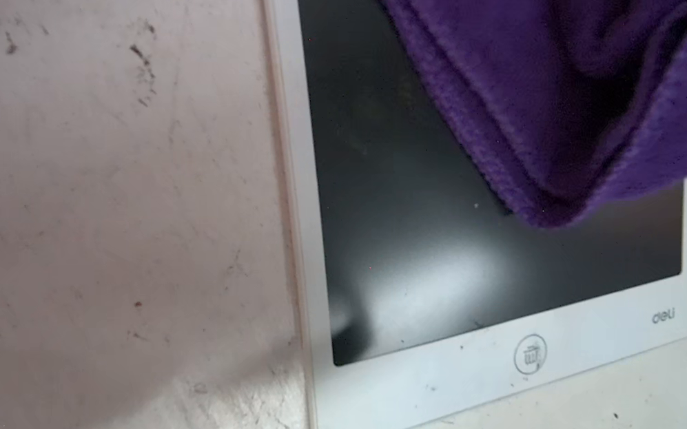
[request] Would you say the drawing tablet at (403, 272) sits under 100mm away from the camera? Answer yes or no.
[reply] no
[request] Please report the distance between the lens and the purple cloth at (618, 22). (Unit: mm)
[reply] approximately 138mm
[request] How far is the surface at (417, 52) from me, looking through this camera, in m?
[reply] approximately 0.131m
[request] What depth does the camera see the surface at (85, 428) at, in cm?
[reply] approximately 11.8cm
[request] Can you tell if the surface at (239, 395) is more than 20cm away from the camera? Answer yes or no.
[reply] no
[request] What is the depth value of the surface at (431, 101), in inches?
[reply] approximately 5.3in
